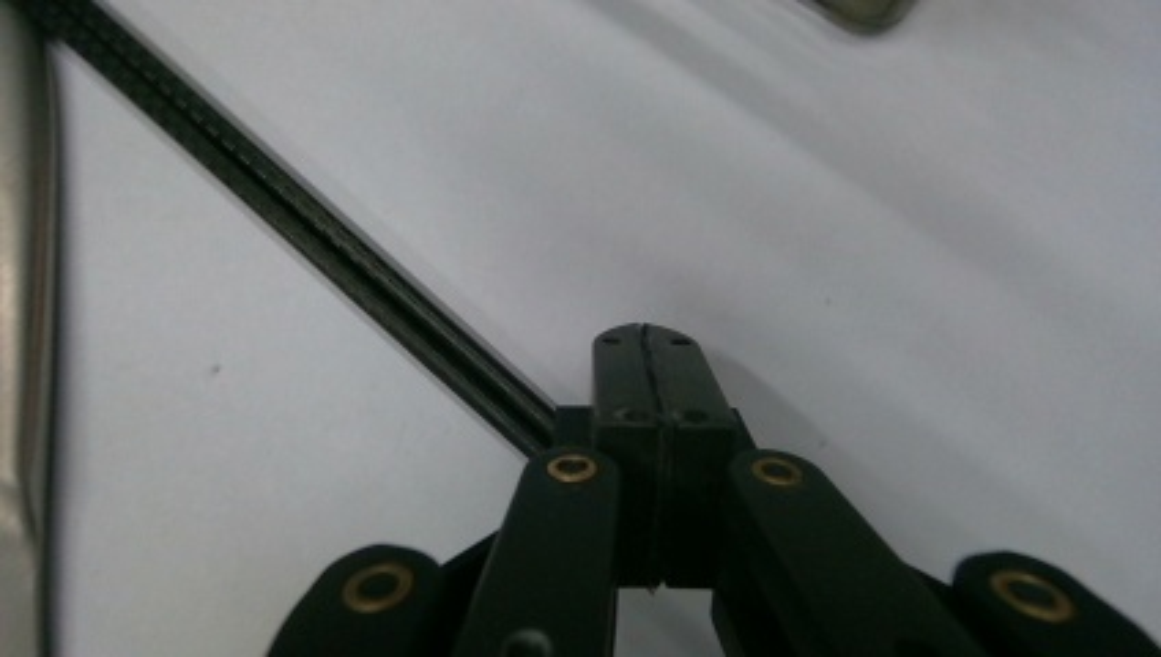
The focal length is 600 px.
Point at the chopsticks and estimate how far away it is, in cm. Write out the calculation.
Position in the image: (313, 231)
Opposite edges: (277, 231), (311, 192)
Apparent size = sqrt((311 - 277)^2 + (231 - 192)^2) = 52 px
Physical size ≈ 1.0 cm
Distance from the camera = focal length * physical size / apparent size = 600 * 1.0 / 52 = 11.5 cm
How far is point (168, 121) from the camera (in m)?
0.12
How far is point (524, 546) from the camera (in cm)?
5.7
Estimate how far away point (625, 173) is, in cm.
12.0
